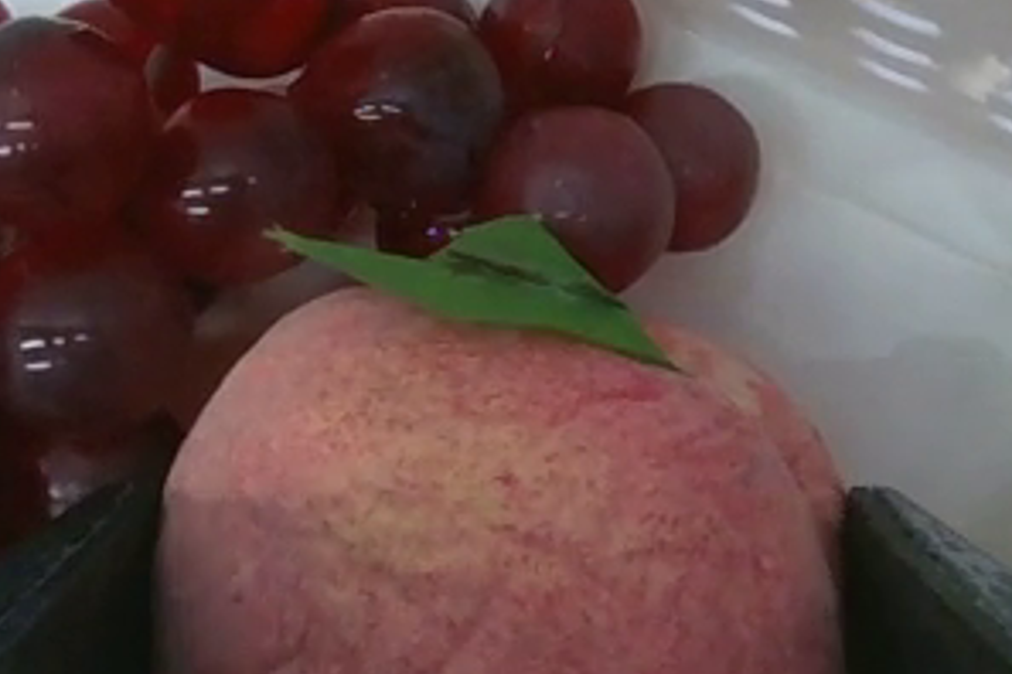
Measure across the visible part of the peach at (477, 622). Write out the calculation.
True size ≈ 5.3 cm
Endpoints: (158, 622), (836, 622)
Size in pixels = 836 − 158 = 678 px
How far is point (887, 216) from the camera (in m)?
0.177
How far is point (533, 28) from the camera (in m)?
0.168
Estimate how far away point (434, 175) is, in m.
0.154
